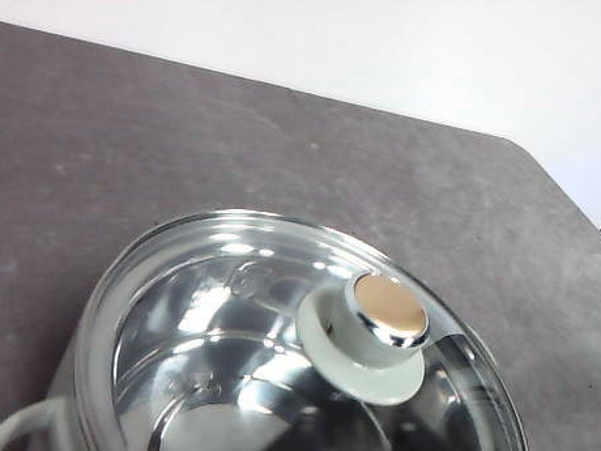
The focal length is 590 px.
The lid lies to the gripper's left.
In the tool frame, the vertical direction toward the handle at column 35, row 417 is down.
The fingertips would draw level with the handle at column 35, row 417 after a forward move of 0.09 metres.
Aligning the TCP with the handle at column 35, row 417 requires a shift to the left.
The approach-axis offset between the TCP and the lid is 0.23 metres.
